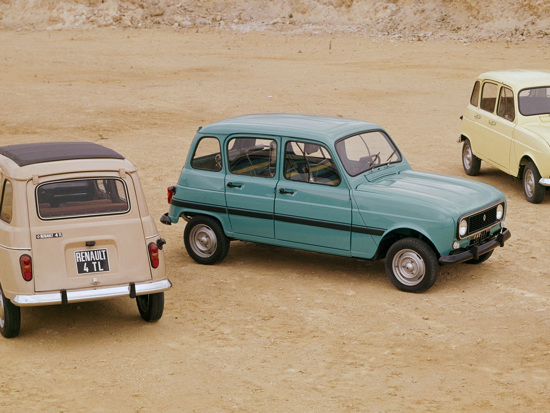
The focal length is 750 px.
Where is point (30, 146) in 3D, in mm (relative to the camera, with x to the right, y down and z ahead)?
(-2522, -621, 7796)

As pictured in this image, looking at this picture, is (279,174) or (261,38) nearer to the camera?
(279,174)

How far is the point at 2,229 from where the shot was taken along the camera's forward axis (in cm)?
689

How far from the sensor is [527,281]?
837 centimetres

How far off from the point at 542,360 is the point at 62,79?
77.5 feet

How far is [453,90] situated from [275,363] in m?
18.9

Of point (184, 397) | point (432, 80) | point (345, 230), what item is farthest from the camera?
point (432, 80)

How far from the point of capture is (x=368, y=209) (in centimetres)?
817

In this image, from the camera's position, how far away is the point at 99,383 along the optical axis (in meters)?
6.13

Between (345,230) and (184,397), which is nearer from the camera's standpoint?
(184,397)

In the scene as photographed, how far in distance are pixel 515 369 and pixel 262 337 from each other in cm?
230

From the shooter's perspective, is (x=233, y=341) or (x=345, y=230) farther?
(x=345, y=230)

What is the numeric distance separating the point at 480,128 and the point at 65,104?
1308 centimetres

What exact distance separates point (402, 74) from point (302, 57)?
260 inches

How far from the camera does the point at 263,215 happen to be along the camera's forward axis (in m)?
8.82

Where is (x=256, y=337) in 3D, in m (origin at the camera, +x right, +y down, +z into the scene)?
(-0.18, 1.23, 7.08)

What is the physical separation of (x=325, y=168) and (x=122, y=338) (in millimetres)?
2981

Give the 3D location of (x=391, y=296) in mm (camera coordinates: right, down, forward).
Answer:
(1245, 967, 8012)

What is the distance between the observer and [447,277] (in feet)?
28.2

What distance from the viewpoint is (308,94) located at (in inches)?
918

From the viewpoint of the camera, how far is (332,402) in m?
5.71

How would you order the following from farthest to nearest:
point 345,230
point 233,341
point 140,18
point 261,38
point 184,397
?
point 140,18, point 261,38, point 345,230, point 233,341, point 184,397

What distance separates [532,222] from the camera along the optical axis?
423 inches
